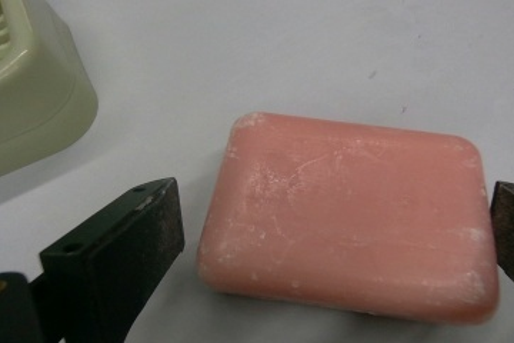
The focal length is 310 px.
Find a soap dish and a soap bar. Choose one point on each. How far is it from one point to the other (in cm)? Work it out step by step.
Soap dish: pixel (33, 92), depth ≈ 10.1 cm
Soap bar: pixel (347, 217), depth ≈ 7.8 cm
Difference in the image plane ≈ 10.7 cm
Depth difference = 10.1 - 7.8 = 2.3 cm
Distance = sqrt(difference in the image plane^2 + depth difference^2) = sqrt(10.7^2 + 2.3^2) = 10.9 cm
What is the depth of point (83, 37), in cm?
14.5
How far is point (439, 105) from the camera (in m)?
0.132
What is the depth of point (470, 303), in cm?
7.0
